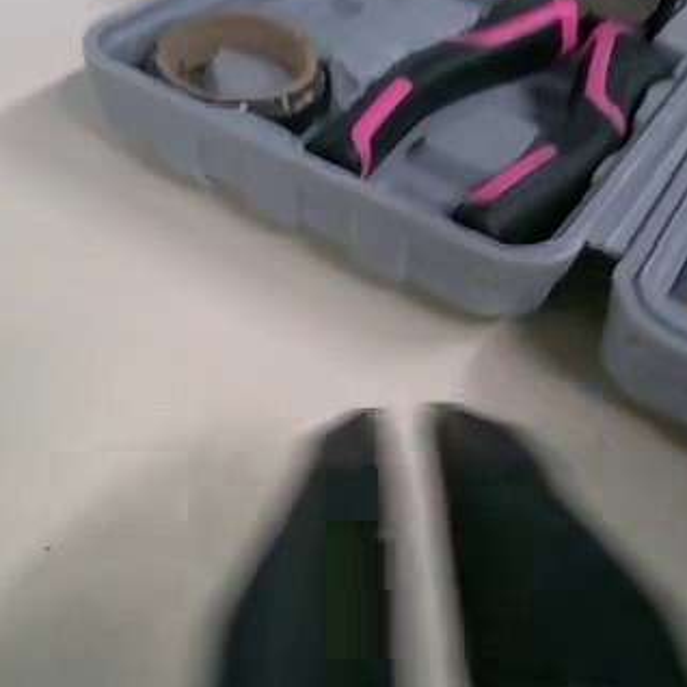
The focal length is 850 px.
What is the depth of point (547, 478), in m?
0.081
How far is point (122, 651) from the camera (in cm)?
11.0
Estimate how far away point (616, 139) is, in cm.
18.3
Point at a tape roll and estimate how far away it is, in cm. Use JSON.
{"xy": [184, 55], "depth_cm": 18.6}
